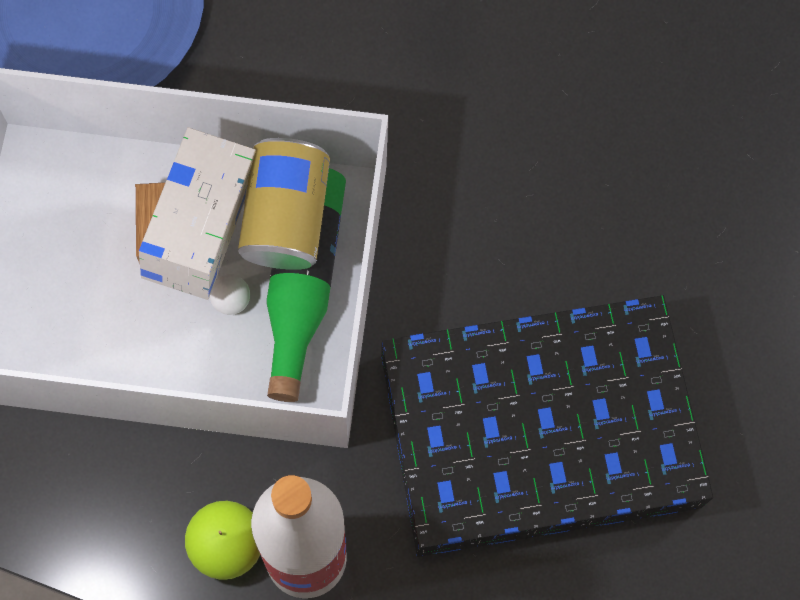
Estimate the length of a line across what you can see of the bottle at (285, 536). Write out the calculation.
Actual span ~ 7.4 cm
Opposite edges: (253, 536), (344, 536)
Apparent span = 344 - 253 = 91 px
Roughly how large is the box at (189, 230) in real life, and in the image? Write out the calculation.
Actual span ~ 14.8 cm
Opposite edges: (169, 287), (223, 139)
Apparent span = sqrt((223 - 169)**2 + (287 - 139)**2) = 158 px
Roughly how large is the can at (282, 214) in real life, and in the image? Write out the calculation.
Actual span ~ 12.2 cm
Opposite edges: (275, 267), (293, 139)
Apparent span = sqrt((293 - 275)**2 + (267 - 139)**2) = 129 px
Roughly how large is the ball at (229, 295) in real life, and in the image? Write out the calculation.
Actual span ~ 3.9 cm
Opposite edges: (223, 313), (237, 276)
Apparent span = sqrt((237 - 223)**2 + (313 - 276)**2) = 40 px
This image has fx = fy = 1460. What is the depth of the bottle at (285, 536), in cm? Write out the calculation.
Distance = focal length * actual span / apparent span = 1460 * 7.4 / 91 = 118.7 cm
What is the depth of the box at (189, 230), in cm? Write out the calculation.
Distance = focal length * actual span / apparent span = 1460 * 14.8 / 158 = 136.8 cm
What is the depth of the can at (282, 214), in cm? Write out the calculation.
Distance = focal length * actual span / apparent span = 1460 * 12.2 / 129 = 138.1 cm
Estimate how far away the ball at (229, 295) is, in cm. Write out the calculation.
Distance = focal length * actual span / apparent span = 1460 * 3.9 / 40 = 142.3 cm
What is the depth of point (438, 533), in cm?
133.8
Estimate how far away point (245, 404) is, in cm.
130.5
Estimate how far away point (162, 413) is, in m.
1.374
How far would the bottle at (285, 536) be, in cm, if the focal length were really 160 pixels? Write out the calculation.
Distance = focal length * actual span / apparent span = 160 * 7.4 / 91 = 13.0 cm
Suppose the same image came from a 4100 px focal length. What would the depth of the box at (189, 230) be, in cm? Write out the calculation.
Distance = focal length * actual span / apparent span = 4100 * 14.8 / 158 = 384.1 cm
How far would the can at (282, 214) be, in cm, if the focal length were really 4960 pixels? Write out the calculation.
Distance = focal length * actual span / apparent span = 4960 * 12.2 / 129 = 469.1 cm
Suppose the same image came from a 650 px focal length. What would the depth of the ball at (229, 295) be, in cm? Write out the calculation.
Distance = focal length * actual span / apparent span = 650 * 3.9 / 40 = 63.4 cm
